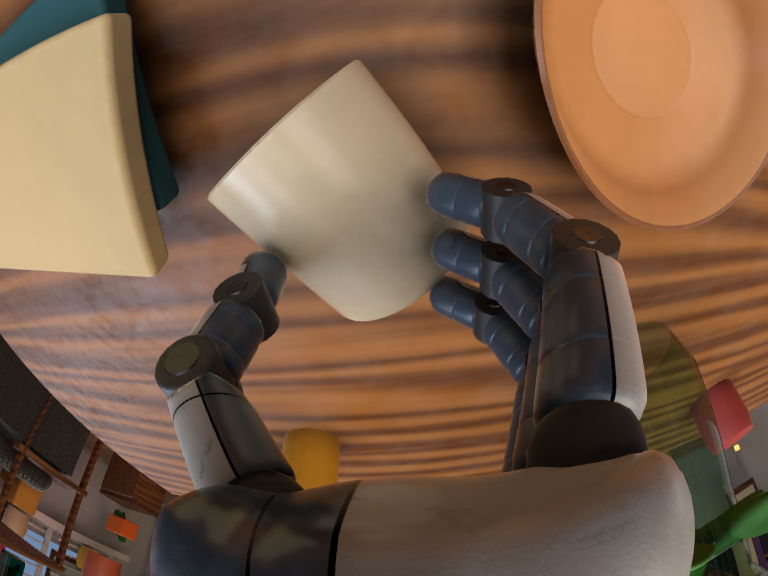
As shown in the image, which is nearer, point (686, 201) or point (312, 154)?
point (312, 154)

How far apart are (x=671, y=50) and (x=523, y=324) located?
21.2 centimetres

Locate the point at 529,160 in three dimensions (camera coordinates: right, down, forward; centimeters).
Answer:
(8.9, -7.8, 19.0)

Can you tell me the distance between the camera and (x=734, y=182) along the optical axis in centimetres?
13.8

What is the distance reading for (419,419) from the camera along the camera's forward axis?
1.197ft

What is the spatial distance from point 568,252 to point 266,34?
7.06 inches

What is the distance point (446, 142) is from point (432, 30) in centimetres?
6.5

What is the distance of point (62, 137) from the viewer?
0.353ft

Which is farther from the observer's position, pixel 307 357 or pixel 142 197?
pixel 307 357

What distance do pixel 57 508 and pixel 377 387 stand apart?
10.173ft

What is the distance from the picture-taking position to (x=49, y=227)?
0.137 meters

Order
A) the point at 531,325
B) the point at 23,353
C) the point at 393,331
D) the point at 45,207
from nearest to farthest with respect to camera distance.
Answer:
the point at 531,325 < the point at 45,207 < the point at 393,331 < the point at 23,353

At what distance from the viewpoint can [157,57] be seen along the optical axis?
0.467 ft

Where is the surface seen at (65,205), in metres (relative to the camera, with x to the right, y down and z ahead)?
(-0.173, -0.045, 0.130)

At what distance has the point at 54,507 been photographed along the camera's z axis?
4.529 ft

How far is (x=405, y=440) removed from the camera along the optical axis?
39.7 centimetres

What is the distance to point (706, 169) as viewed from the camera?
15.3 centimetres

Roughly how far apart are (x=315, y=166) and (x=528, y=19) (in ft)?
0.484

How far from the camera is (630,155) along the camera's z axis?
0.548ft

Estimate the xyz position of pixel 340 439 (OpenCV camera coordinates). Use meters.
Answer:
(-0.053, 0.184, 0.394)

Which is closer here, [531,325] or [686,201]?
[531,325]

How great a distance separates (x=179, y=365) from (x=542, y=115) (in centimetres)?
21.2

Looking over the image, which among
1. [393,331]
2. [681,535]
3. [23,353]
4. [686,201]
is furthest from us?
[23,353]
